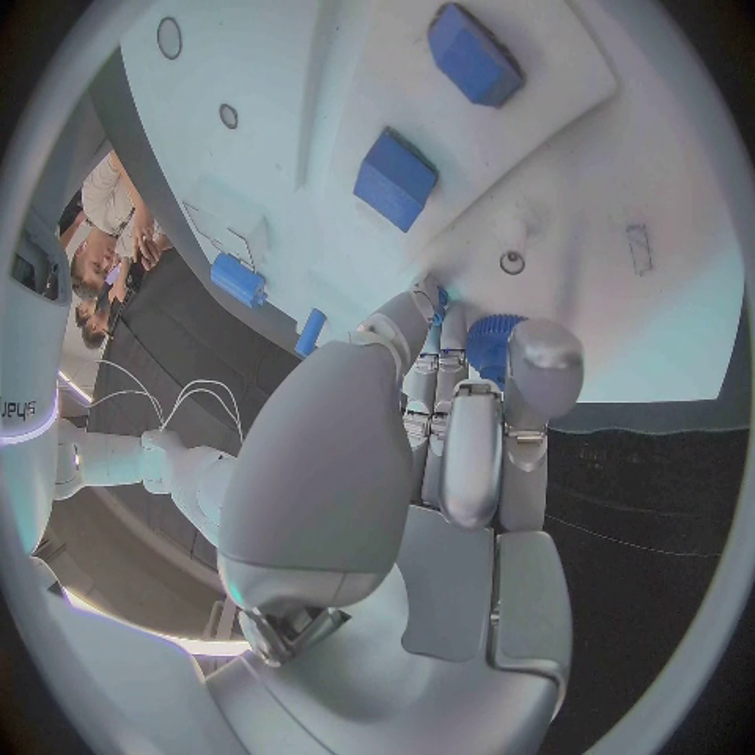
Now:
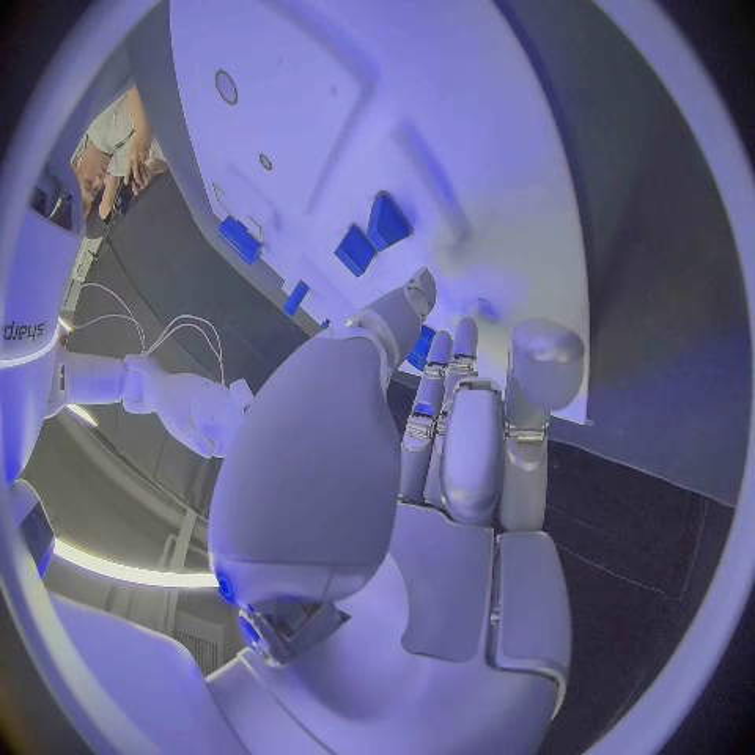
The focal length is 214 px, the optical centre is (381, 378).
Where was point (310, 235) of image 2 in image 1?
[313, 226]
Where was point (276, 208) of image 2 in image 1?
[262, 209]
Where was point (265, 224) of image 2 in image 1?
[251, 234]
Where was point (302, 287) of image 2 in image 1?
[317, 316]
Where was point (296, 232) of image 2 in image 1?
[294, 234]
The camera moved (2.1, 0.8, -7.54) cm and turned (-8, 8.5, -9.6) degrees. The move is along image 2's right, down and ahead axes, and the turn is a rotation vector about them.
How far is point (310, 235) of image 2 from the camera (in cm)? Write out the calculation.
Same point in image 1: (313, 226)
Lens distortion: too large to triangulate
Depth ~ 17.1 cm
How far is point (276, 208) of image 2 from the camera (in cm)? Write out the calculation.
Same point in image 1: (262, 209)
Lens distortion: too large to triangulate
Depth ~ 16.6 cm
